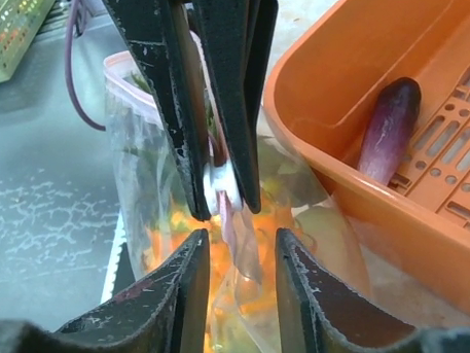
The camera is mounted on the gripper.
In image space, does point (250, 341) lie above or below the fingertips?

below

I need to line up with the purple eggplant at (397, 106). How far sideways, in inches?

right by 5.6

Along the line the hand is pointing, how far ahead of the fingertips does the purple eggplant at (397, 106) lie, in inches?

9.7

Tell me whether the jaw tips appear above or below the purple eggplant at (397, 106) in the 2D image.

below

